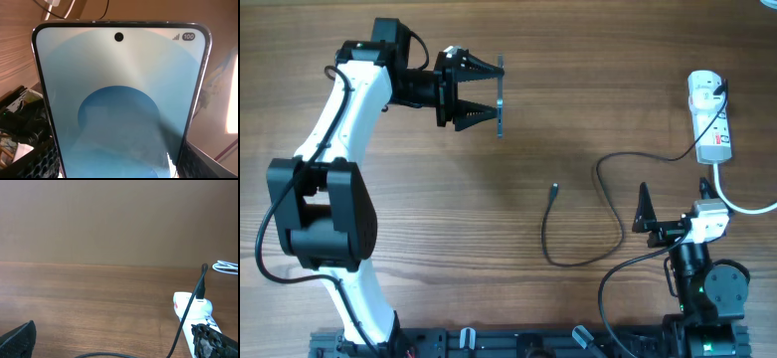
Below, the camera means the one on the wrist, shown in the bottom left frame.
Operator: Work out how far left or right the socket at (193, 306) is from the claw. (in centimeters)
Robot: right: 15.7 centimeters
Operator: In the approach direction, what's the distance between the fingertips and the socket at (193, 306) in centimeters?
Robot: 20.2 centimeters
